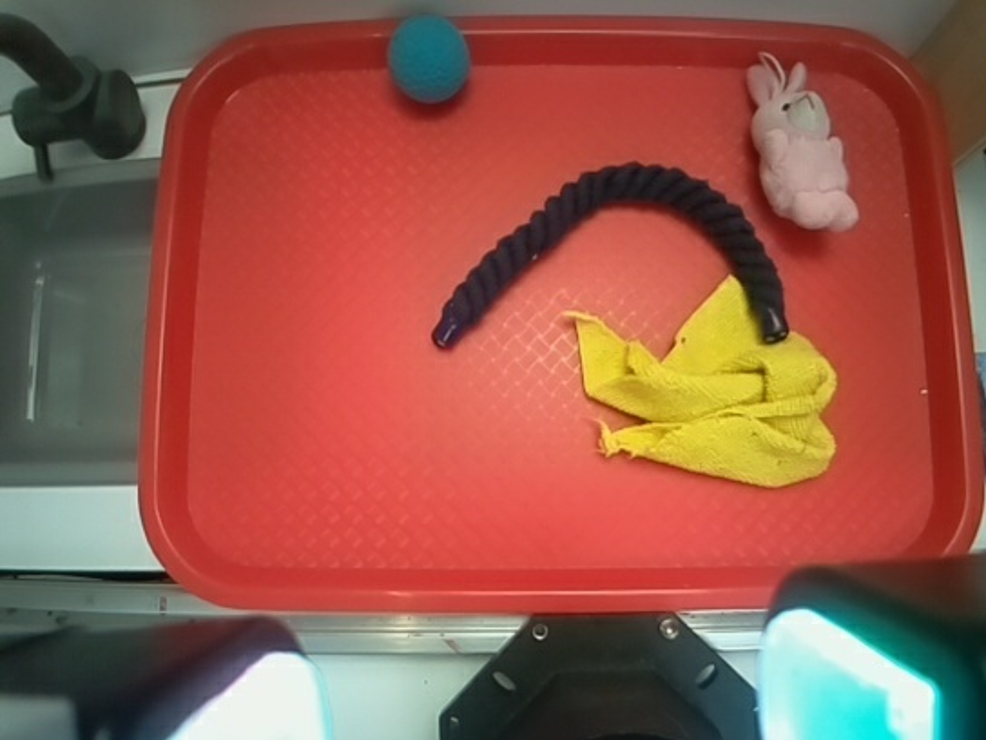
A person stands in front of the camera, facing it. Which of their hands, right or left, is nearer to the pink plush bunny?
Answer: left
If the teal crocheted ball were shoved sideways into the pink plush bunny, which side of the teal crocheted ball would take the hit, right or left, as the camera sees it?
Answer: right
If we cropped this photo down to only its right half, would the part of the red tray located at (325, 474) still be in it?
Answer: no
If this image were displayed normally, would the yellow cloth located at (727, 389) show up on the right or left half?
Answer: right
If this image were split down the middle into two tiles, which tile would lack the part of the red tray located at (325, 474), right or left?
Answer: right
